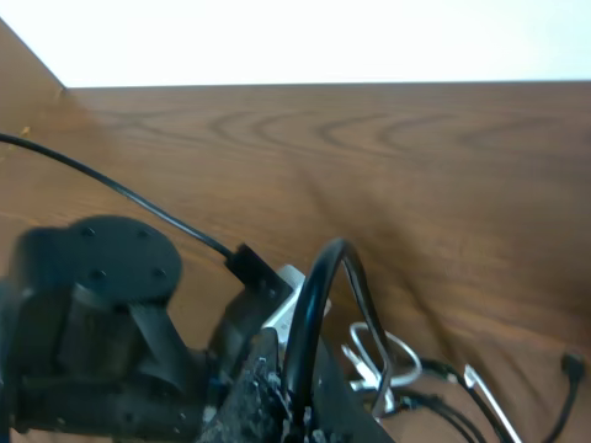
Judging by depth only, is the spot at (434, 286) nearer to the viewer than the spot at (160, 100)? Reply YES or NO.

YES.

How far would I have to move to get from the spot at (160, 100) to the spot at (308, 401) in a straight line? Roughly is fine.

~778 mm.

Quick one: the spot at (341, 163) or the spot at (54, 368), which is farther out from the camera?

The spot at (341, 163).

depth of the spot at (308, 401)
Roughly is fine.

~75 mm.

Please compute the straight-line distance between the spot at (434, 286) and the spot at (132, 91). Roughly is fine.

~705 mm.

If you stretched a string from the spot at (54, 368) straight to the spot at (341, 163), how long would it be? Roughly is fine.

~425 mm.

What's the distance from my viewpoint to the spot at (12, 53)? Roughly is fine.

~817 mm.

